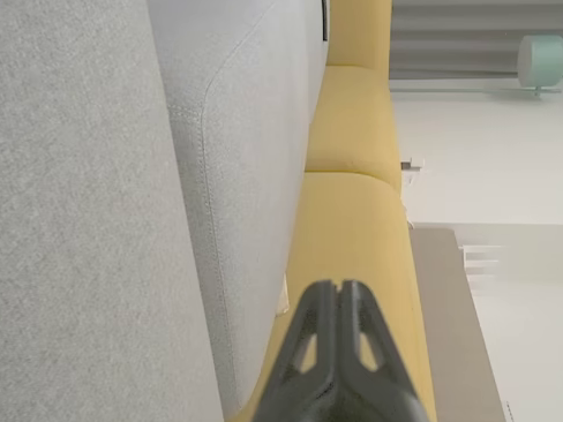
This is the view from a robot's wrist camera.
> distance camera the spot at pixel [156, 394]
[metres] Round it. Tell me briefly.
It's roughly 0.3 m from the lens.
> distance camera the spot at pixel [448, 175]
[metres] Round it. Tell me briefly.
It's roughly 2.5 m from the lens.
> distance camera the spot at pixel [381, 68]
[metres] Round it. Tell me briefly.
It's roughly 2.9 m from the lens.
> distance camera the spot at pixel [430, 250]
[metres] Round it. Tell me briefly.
It's roughly 2.0 m from the lens.
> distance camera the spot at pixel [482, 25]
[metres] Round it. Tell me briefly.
It's roughly 3.7 m from the lens.
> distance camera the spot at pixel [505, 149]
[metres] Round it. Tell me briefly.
It's roughly 2.7 m from the lens.
